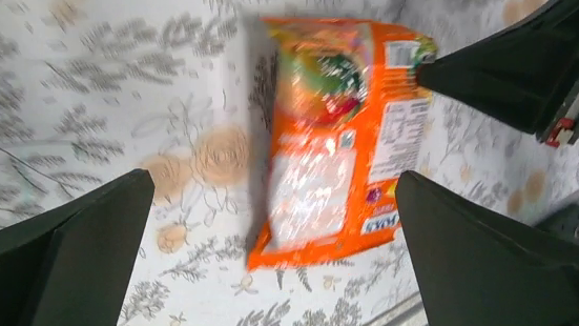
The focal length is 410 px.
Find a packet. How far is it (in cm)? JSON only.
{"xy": [351, 106], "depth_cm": 24.9}
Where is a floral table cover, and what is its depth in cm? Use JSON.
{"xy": [108, 47], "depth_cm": 21.3}
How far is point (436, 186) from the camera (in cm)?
12.5
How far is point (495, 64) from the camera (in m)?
0.26
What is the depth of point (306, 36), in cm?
23.6
